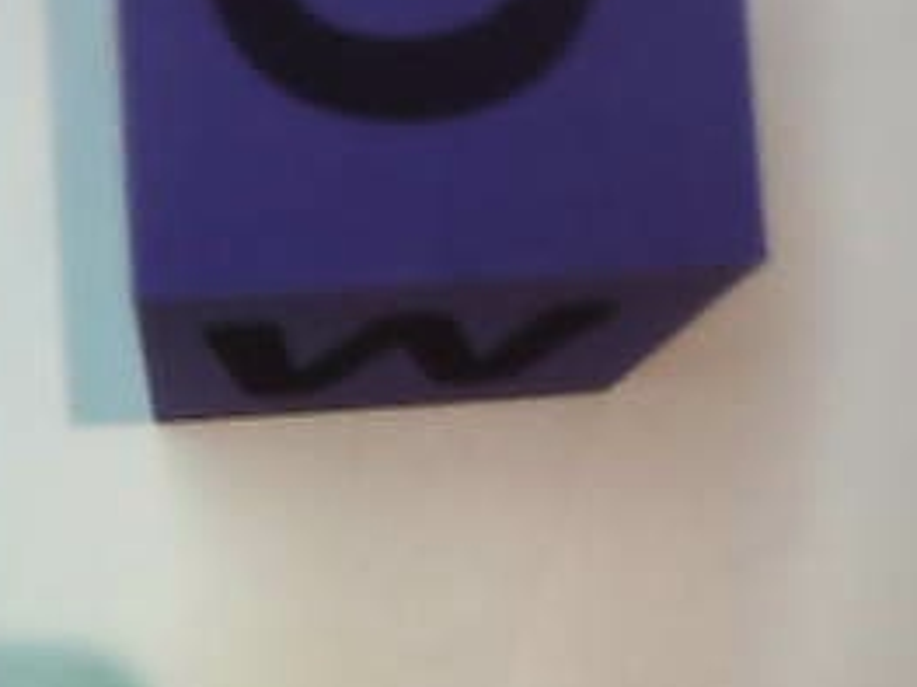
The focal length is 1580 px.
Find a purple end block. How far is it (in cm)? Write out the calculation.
Location: (444, 141)
Endpoints: (122, 64), (745, 27)
Size in the image = sqrt((745 - 122)^2 + (64 - 27)^2) = 624 px
Actual size ≈ 5.0 cm
Distance = focal length * actual size / size in the image = 1580 * 5.0 / 624 = 12.7 cm
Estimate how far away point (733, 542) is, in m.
0.173
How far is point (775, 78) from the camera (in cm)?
17.9
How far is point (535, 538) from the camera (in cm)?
17.2
